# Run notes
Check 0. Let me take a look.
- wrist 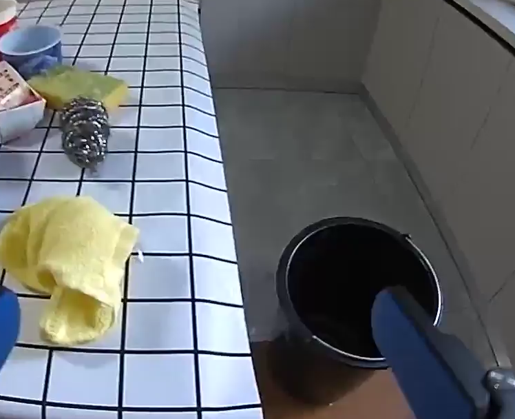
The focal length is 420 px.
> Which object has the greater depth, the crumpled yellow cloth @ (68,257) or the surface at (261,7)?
The surface at (261,7)
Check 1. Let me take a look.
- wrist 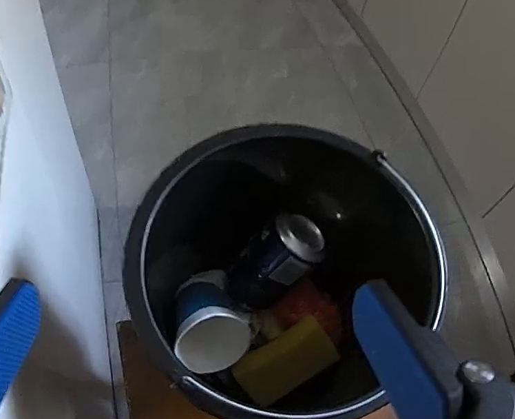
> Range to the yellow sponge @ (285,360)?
Around 40.4 cm
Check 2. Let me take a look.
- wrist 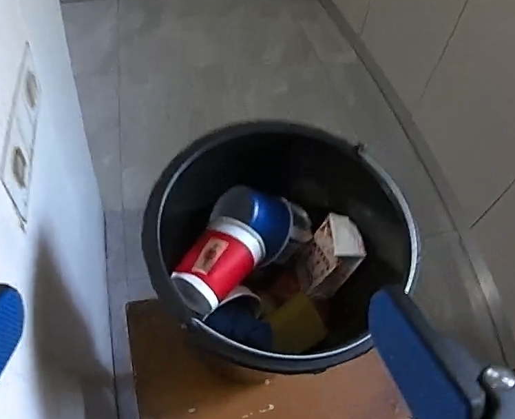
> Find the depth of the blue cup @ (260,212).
Around 42.5 cm
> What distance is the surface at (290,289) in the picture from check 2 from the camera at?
Around 50.2 cm
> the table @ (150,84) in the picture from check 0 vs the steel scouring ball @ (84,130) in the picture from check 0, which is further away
The table
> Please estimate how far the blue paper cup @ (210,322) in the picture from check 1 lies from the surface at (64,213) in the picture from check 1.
Around 35.7 cm
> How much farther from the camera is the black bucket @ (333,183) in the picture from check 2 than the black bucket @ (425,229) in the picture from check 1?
12.7 cm
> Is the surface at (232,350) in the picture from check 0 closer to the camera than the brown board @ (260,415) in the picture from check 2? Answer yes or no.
Yes
